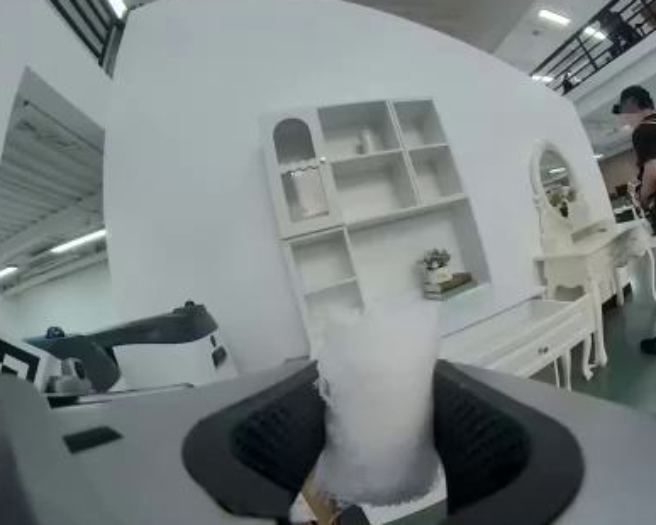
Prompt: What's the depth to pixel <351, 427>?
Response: Somewhere near 0.09 m.

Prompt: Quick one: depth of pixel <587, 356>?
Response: Somewhere near 0.99 m.

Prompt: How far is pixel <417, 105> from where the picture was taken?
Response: Its depth is about 1.26 m.

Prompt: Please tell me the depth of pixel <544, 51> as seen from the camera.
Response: Close to 2.96 m.

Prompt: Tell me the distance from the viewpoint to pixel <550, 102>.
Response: Estimated at 1.51 m.

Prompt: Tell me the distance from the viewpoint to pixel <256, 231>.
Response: Depth: 1.33 m.

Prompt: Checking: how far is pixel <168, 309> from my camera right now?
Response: About 1.29 m from the camera.

